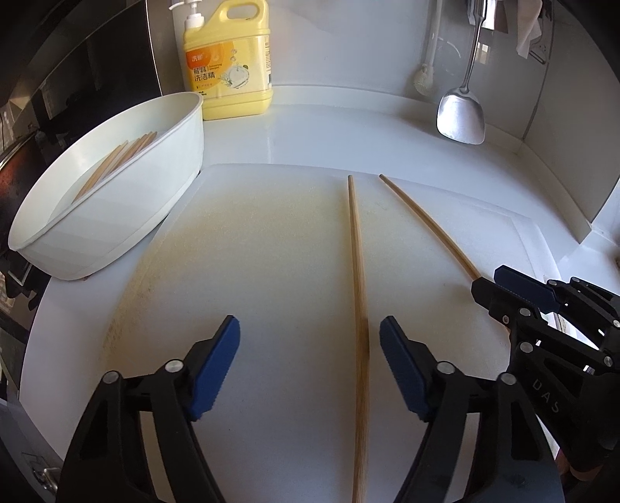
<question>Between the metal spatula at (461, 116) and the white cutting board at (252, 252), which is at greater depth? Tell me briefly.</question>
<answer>The metal spatula is further away.</answer>
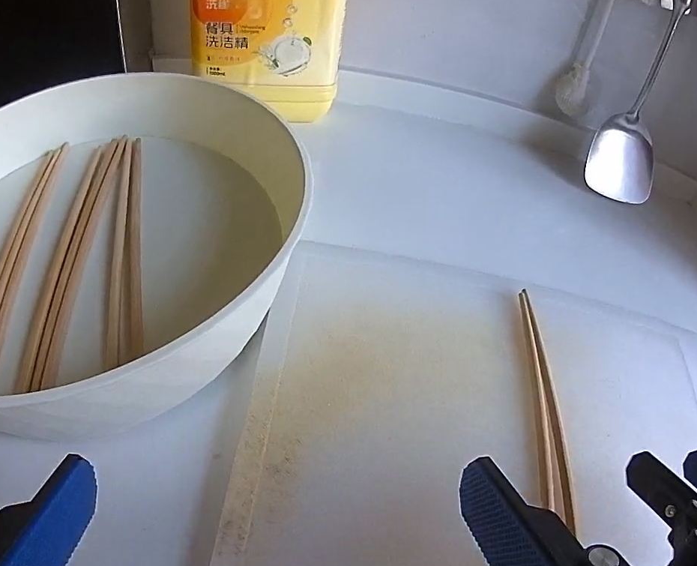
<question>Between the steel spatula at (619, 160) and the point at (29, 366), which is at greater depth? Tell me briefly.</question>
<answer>The steel spatula at (619, 160) is further away.</answer>
